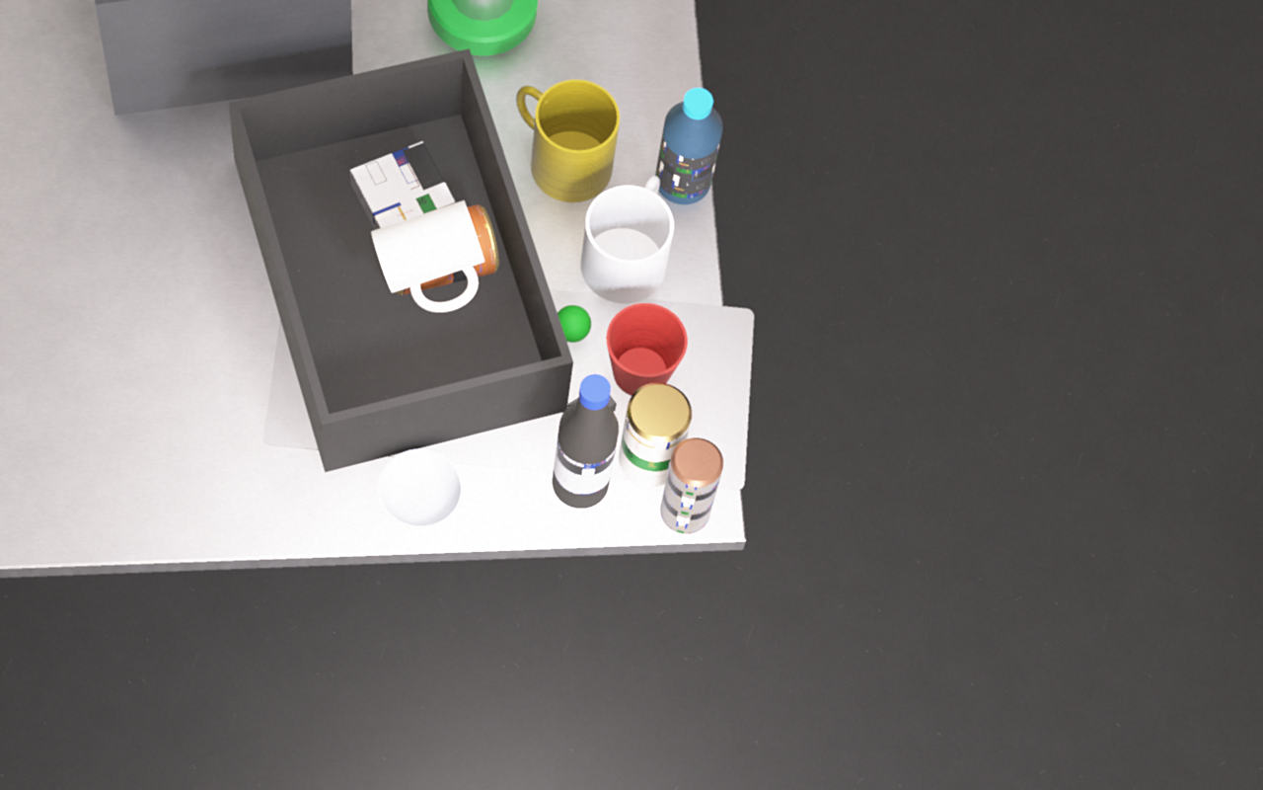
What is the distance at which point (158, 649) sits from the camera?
3.44 metres

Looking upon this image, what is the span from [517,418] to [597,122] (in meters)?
0.35

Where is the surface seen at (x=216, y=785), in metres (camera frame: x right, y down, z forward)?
(-0.501, 0.471, 3.370)

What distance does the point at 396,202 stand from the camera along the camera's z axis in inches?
116.57

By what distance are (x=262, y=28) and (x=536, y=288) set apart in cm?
40.4

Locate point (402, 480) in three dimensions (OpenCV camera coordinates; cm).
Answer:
(-23.5, 8.7, 285.9)

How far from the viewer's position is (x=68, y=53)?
3047mm

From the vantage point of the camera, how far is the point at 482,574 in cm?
351.1

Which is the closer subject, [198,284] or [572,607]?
[198,284]

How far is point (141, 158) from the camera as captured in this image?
3.00 meters

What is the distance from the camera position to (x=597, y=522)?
2.86 m

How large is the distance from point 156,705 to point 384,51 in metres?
0.88

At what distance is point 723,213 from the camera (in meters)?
3.75

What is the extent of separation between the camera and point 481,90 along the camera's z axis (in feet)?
9.60

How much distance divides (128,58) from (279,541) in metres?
0.54

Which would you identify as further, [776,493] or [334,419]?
[776,493]
